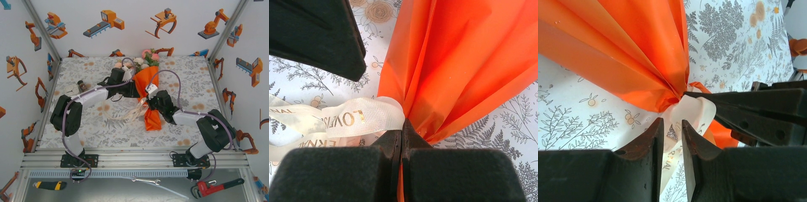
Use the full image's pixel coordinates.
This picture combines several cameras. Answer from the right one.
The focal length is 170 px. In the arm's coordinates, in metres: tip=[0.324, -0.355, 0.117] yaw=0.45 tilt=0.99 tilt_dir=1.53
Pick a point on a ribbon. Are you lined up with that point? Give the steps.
Ribbon: pixel (695, 109)
Going straight down, the gripper lands at: (630, 112)
Error right in the picture ~ 0.034 m
Error up in the picture ~ 0.008 m
Picture right, in the arm's axes = (cos(yaw), sin(yaw)) = (cos(0.45), sin(0.45)) = (0.900, 0.435)
Picture up, in the arm's axes = (-sin(yaw), cos(yaw)) = (-0.435, 0.900)
Move = error right * picture right + error up * picture up = 0.034 * (0.900, 0.435) + 0.008 * (-0.435, 0.900) = (0.027, 0.022) m
New position = tip + move = (0.324, -0.355) + (0.027, 0.022) = (0.351, -0.333) m
Distance to move = sqrt(0.027**2 + 0.022**2) = 0.035 m
Lined up (within 0.02 m)? 0.035 >= 0.02, so no
